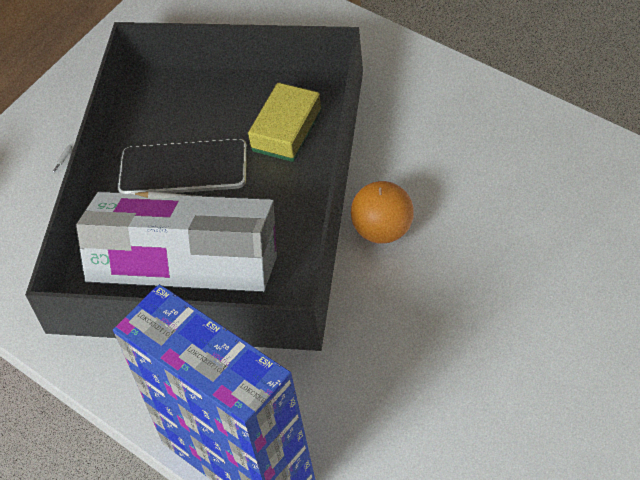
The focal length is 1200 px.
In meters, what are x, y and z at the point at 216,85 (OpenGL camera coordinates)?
(-0.128, 0.190, -1.481)

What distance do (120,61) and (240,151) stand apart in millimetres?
206

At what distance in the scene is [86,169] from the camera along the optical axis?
4.515 ft

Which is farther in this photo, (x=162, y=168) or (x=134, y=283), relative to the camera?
(x=162, y=168)

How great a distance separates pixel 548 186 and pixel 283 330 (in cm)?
35.2

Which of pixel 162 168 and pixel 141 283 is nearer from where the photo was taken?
pixel 141 283

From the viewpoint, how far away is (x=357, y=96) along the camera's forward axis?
56.34 inches

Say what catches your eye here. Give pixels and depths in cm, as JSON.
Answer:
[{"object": "box", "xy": [178, 241], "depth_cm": 124.1}]

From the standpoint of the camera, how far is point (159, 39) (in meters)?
1.469

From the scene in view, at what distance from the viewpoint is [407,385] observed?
3.966ft

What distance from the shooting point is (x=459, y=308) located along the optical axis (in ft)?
4.126

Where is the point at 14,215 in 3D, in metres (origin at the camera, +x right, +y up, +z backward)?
(-0.354, 0.028, -1.391)

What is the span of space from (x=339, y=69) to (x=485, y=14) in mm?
1064

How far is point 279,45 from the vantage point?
145.0cm

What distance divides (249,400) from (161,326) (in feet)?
0.356

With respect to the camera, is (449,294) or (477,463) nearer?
(477,463)

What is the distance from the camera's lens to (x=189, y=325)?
1.019m

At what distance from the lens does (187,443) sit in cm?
112.7
